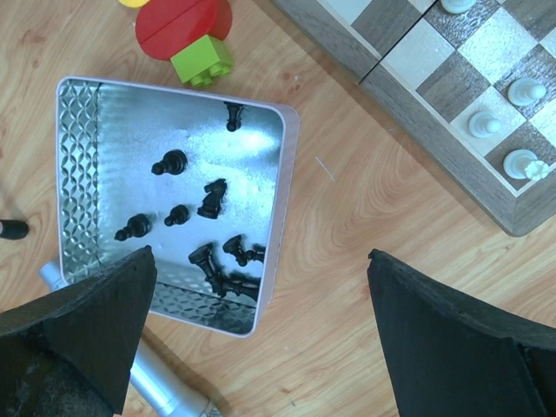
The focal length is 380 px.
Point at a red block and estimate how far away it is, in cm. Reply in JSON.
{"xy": [175, 22], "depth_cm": 25.0}
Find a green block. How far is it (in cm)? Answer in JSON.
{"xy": [202, 62], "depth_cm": 25.4}
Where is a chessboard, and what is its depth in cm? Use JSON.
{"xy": [440, 77], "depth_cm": 22.5}
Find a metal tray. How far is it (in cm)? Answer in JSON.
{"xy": [123, 121], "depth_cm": 31.0}
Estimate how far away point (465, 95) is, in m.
0.225
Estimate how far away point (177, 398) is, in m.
0.342
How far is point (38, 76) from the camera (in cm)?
32.4
